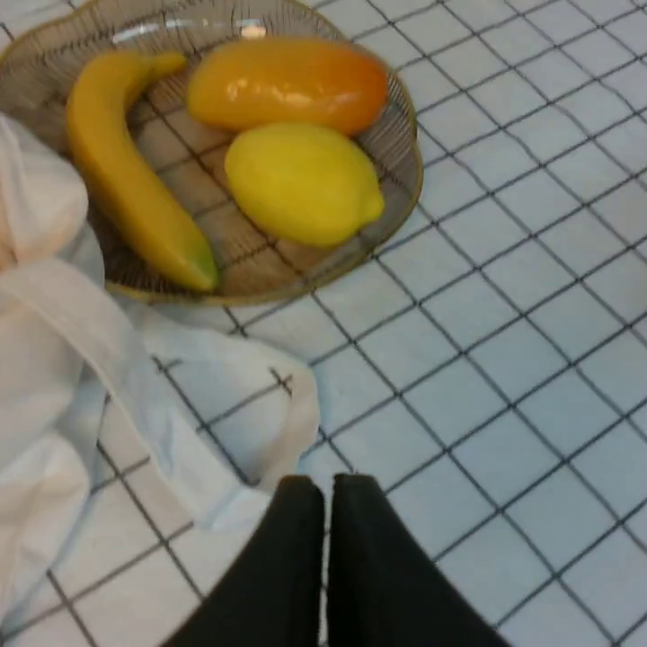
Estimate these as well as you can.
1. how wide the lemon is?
77 millimeters
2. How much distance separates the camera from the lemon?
425 millimeters
